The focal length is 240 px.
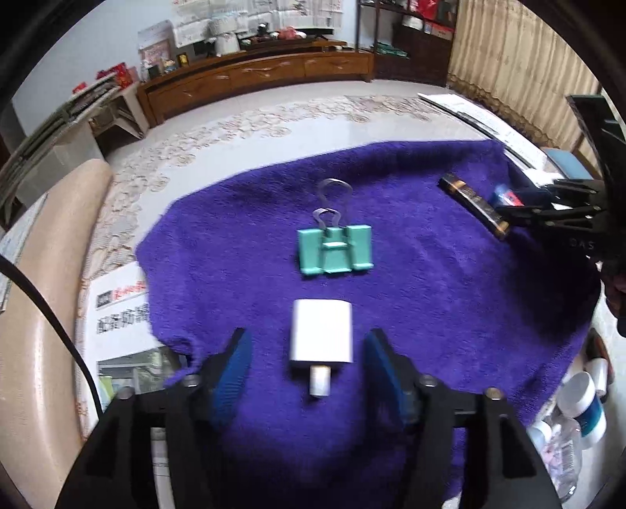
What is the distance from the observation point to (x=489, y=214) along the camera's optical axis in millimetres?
158

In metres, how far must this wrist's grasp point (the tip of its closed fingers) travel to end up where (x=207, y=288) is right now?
0.064

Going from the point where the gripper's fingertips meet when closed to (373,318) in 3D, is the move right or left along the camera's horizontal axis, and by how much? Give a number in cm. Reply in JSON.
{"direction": "right", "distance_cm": 3.6}

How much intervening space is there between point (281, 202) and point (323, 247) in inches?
1.92

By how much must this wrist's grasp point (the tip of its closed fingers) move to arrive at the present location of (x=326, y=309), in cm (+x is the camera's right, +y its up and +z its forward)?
(0.8, 1.8, -2.4)

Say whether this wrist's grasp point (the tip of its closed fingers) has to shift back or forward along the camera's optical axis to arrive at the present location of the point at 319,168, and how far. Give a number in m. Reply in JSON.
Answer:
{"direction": "forward", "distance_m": 0.028}

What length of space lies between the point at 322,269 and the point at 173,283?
8.4cm

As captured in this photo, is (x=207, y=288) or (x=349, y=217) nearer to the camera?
(x=207, y=288)

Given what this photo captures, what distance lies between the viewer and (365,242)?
0.454 ft

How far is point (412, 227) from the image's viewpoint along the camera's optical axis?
161mm

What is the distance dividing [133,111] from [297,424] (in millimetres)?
1932

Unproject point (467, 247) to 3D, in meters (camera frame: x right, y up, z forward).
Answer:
(0.118, 0.019, 0.151)

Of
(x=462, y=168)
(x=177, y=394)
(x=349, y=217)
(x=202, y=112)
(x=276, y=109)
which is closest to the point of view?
(x=177, y=394)

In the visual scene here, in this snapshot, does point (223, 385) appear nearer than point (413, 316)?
Yes

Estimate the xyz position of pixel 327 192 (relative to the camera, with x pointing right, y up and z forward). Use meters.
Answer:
(0.013, 0.059, 0.169)

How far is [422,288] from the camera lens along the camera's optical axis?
0.450 feet

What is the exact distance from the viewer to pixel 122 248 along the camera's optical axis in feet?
0.559

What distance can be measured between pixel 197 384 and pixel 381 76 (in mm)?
2455

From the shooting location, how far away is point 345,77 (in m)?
1.471

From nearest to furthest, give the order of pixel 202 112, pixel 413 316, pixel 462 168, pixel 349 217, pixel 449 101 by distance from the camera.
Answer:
pixel 413 316 → pixel 349 217 → pixel 462 168 → pixel 449 101 → pixel 202 112

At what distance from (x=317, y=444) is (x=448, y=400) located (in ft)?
0.227

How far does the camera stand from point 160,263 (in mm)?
119

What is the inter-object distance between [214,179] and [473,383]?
0.863ft

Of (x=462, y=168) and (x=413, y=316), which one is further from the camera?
(x=462, y=168)

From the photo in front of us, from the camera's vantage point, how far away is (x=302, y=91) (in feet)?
4.444

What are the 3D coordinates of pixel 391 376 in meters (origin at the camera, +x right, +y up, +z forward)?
(0.031, -0.039, 0.081)

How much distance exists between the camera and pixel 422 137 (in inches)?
9.69
